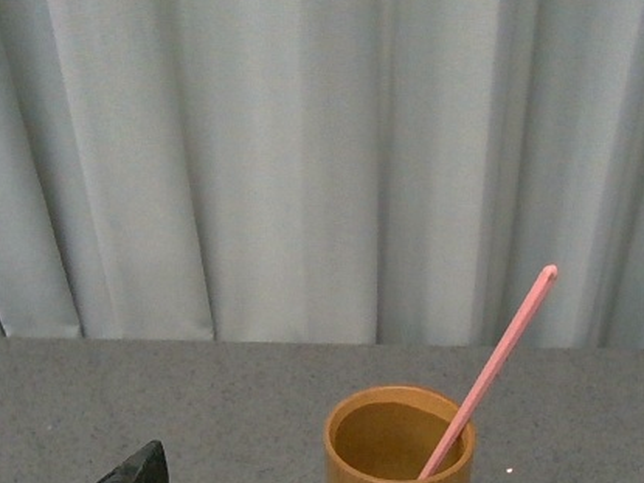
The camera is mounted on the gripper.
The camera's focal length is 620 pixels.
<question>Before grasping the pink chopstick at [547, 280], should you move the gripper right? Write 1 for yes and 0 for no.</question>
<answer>1</answer>
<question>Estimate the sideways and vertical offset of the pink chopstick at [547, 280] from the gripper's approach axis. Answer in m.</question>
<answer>right: 0.078 m and down: 0.058 m</answer>
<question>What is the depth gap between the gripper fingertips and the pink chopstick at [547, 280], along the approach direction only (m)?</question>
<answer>about 0.182 m</answer>
